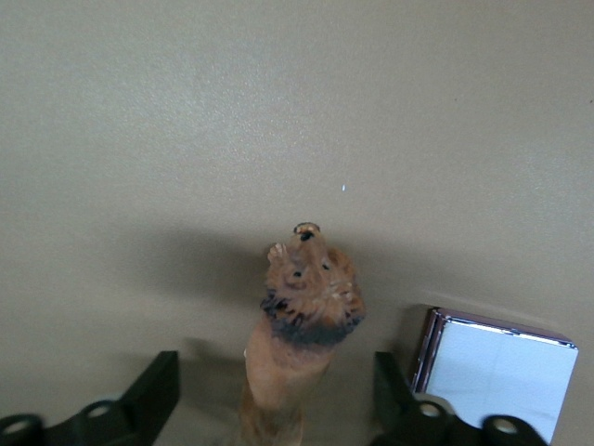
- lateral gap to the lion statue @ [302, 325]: Right 1cm
